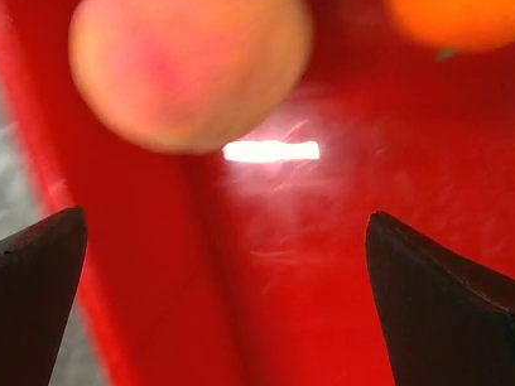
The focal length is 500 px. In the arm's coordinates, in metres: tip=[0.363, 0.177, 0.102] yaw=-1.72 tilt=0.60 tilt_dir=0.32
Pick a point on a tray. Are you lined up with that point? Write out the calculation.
Tray: pixel (331, 240)
Going straight down, the gripper lands at: (283, 143)
Gap right in the image ~ 0.024 m
Gap up in the image ~ -0.046 m
Image right, in the arm's axes = (cos(yaw), sin(yaw)) = (cos(-1.72), sin(-1.72)) = (-0.149, -0.989)
Image up, in the arm's axes = (-sin(yaw), cos(yaw)) = (0.989, -0.149)
Move = gap right * image right + gap up * image up = 0.024 * (-0.149, -0.989) + (-0.046) * (0.989, -0.149) = (-0.049, -0.017) m
Target = tip + move = (0.363, 0.177) + (-0.049, -0.017) = (0.314, 0.160) m
Length of the move = sqrt((-0.049)**2 + (-0.017)**2) = 0.052 m
Lined up (within 0.02 m)? 0.052 >= 0.02, so no
